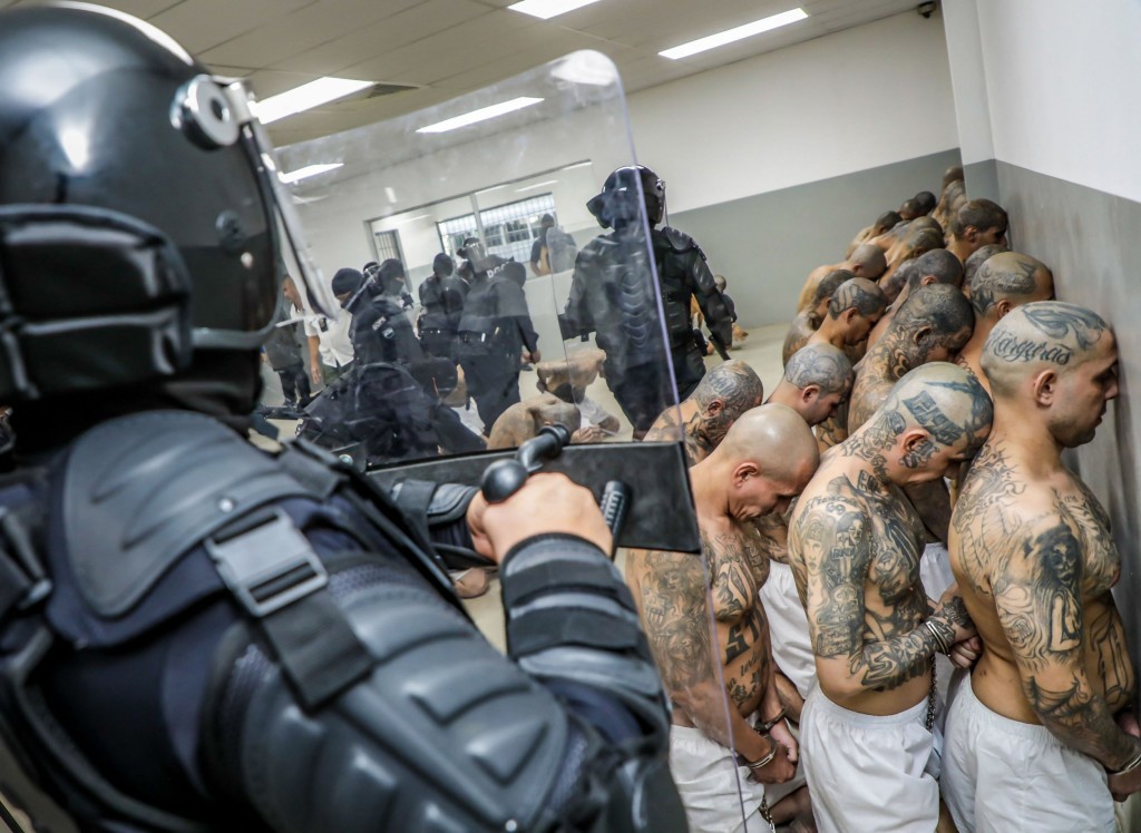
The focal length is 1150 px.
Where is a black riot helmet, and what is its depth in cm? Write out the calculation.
Pixel: (628, 197)
Opposite edges: (589, 212), (664, 184)
Span in pixels = √((664 - 589)² + (212 - 184)²) = 80 px
Real span ≈ 27.0 cm
Depth = focal length · real span / span in pixels = 1150 · 27.0 / 80 = 388.1 cm
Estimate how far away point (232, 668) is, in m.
2.51
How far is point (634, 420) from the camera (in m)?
3.87
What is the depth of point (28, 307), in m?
2.66
